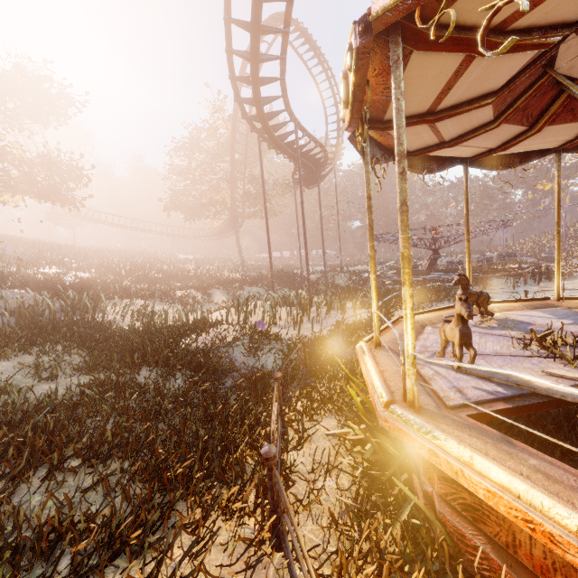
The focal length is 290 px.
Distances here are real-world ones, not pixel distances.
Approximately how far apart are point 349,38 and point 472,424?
3936mm

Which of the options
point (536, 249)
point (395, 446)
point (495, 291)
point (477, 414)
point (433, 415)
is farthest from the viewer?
point (536, 249)

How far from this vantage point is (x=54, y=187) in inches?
840

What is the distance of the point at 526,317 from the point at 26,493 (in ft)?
27.7

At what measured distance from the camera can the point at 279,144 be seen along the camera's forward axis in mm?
14742

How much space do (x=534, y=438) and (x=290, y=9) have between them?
13631 mm

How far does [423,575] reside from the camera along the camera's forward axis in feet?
8.29

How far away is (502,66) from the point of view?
10.2ft

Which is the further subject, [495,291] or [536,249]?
[536,249]

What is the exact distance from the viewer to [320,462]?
4449 mm

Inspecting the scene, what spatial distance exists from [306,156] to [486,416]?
17.0m

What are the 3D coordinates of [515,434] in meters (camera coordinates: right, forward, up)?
(3.79, 4.85, -2.45)

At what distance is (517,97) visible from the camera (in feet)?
14.1

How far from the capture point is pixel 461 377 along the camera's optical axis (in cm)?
355

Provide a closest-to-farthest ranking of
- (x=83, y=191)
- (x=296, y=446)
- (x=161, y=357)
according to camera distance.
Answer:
(x=296, y=446) < (x=161, y=357) < (x=83, y=191)

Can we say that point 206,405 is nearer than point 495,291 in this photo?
Yes

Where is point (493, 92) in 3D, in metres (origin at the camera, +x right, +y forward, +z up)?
(2.61, 3.68, 2.50)

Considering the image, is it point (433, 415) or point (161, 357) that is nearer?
point (433, 415)

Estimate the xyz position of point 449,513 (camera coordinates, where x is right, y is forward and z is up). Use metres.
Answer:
(1.53, 2.76, -2.14)

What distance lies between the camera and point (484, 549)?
8.00 ft

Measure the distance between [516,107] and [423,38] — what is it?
3.06 meters

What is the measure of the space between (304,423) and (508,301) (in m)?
5.70

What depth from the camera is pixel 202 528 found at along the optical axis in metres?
3.02
